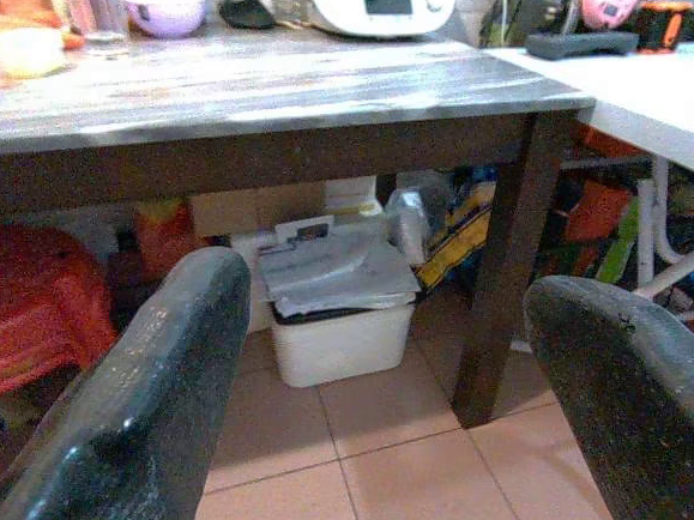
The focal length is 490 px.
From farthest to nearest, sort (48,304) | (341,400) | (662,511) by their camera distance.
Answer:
(341,400), (48,304), (662,511)

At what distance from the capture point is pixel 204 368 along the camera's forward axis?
0.076 m

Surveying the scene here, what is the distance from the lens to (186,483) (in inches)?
2.85

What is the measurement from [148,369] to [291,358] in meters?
1.019

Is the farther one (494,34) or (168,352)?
(494,34)

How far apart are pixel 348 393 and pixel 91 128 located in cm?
79.1

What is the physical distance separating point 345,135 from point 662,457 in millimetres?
514

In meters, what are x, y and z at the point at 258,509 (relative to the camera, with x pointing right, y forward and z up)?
(-0.161, 0.898, -0.456)

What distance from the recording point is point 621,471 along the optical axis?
0.241ft

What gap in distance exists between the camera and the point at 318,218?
110.1 cm

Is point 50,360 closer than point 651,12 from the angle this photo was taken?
Yes

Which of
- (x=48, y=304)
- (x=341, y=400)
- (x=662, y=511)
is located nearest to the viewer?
(x=662, y=511)

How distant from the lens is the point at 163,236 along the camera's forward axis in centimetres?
110.1

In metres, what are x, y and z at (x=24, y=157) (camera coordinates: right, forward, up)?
(-0.310, 0.475, 0.099)

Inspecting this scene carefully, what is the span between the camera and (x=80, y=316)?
0.734m

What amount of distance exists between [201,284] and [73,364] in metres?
0.781

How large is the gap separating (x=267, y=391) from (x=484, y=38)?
1.004 meters

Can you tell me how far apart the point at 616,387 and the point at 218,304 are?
0.212 feet

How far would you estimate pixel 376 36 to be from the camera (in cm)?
88.5

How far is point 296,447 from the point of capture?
995 mm

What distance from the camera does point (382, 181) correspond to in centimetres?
130.9

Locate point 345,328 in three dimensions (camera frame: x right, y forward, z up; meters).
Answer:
(0.000, 1.032, -0.145)

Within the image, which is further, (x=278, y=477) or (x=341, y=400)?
(x=341, y=400)
